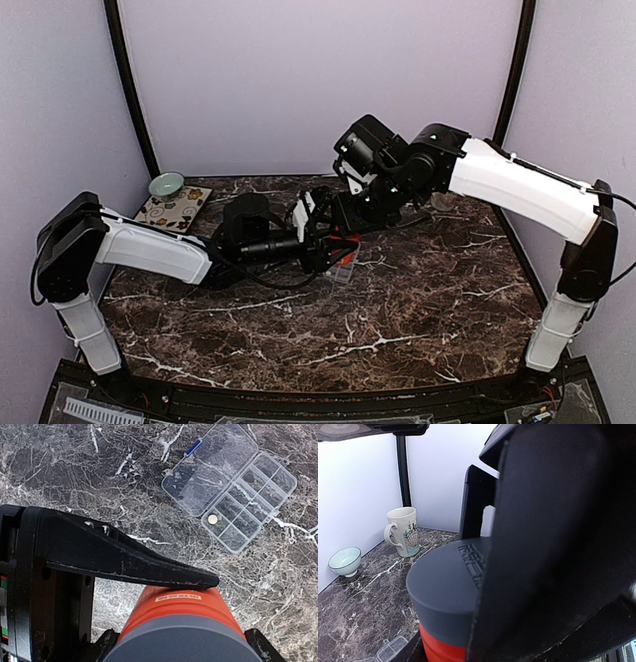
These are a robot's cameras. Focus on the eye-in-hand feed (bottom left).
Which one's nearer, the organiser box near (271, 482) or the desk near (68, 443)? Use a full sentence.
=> Of the organiser box near (271, 482) and the desk near (68, 443), nearest the camera position is the organiser box.
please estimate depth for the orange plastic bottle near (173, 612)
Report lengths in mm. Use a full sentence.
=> From where the picture was taken, the orange plastic bottle near (173, 612) is about 71 millimeters away.
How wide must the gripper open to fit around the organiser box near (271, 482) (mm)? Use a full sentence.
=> The span of the organiser box near (271, 482) from edge to edge is 141 millimeters.
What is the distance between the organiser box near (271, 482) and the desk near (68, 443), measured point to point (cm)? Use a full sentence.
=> In the real scene, the organiser box near (271, 482) and the desk near (68, 443) are separated by 33 centimeters, point to point.
